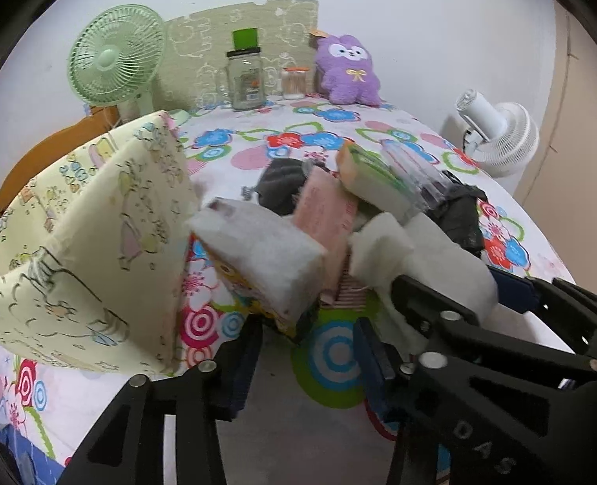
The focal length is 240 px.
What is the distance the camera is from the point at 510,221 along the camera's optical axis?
7.42 inches

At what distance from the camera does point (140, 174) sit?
0.336 ft

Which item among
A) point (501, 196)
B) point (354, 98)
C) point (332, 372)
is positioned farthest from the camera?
point (354, 98)

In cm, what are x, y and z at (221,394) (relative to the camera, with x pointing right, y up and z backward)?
(-2.5, -4.8, -6.3)

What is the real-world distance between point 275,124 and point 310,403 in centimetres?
38.1

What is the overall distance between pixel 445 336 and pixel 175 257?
0.492 ft

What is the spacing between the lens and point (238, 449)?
0.269 ft

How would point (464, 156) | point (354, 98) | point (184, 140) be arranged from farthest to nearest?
1. point (354, 98)
2. point (184, 140)
3. point (464, 156)

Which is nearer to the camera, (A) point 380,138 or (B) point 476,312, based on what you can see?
(B) point 476,312

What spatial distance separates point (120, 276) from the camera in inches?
3.07

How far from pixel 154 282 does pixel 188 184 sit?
0.335ft

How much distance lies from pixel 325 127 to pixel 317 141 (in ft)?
0.198

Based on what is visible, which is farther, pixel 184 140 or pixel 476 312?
pixel 184 140

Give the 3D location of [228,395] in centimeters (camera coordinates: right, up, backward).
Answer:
(-2.3, -4.8, -6.3)

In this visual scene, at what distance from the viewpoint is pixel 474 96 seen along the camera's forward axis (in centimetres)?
43.8

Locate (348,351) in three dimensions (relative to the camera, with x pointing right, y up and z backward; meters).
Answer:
(0.026, -0.058, -0.118)

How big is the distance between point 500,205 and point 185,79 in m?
0.701

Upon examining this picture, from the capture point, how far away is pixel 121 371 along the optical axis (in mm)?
95

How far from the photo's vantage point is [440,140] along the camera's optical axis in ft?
1.100

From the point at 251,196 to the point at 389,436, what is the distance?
20.9 cm

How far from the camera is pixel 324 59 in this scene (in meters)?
0.432

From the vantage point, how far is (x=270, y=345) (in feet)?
0.401

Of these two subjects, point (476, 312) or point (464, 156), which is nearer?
point (476, 312)
